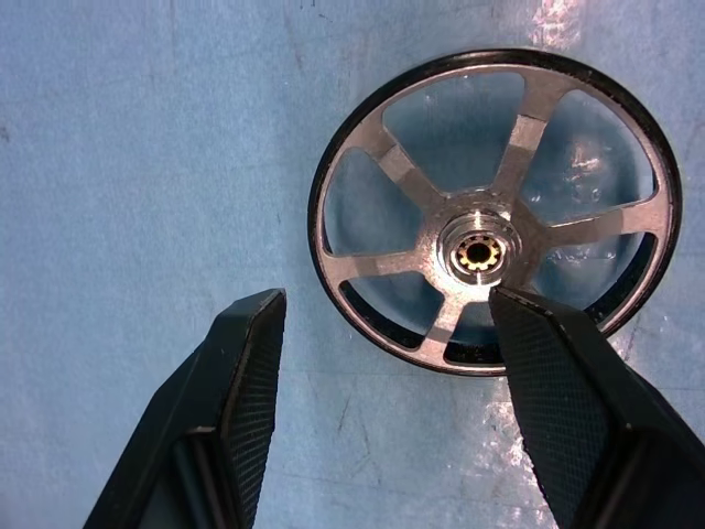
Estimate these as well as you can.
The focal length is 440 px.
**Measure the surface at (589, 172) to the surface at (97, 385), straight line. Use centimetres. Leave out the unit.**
22.7

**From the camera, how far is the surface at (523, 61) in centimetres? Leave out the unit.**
9.6

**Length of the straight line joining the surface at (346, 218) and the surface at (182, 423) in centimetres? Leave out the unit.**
9.2

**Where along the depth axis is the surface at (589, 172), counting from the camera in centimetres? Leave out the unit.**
11.5

